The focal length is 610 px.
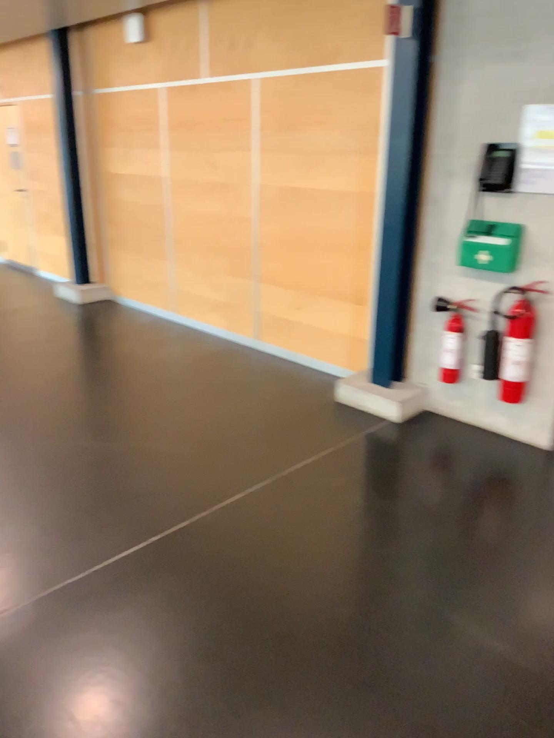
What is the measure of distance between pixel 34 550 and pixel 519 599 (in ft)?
6.31

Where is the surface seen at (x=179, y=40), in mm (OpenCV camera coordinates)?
(-755, -2500, 4754)

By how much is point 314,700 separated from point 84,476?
67.6 inches

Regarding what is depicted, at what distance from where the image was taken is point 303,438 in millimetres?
3539

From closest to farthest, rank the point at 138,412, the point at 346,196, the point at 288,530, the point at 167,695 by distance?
the point at 167,695 < the point at 288,530 < the point at 138,412 < the point at 346,196

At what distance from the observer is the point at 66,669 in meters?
1.96

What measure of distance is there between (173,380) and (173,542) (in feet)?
6.21

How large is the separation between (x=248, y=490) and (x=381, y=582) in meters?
0.87

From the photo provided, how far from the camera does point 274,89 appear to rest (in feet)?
13.9

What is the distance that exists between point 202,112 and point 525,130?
101 inches

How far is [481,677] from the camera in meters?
1.95

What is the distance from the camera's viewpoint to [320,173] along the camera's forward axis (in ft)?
13.8

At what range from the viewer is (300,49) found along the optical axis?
3975 millimetres

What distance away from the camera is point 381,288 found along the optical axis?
12.2ft

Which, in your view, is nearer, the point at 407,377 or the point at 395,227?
the point at 395,227

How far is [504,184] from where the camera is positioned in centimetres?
324

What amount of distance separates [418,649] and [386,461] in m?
1.31

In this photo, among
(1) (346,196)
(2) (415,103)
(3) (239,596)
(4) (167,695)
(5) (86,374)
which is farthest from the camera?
(5) (86,374)

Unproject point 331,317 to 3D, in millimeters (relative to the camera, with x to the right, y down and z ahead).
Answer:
(407, -319, 4434)

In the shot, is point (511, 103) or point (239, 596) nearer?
point (239, 596)

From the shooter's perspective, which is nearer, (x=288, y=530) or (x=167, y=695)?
(x=167, y=695)

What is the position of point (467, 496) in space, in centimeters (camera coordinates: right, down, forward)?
(93, 66, 297)

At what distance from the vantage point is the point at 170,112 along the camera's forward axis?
4.97 metres
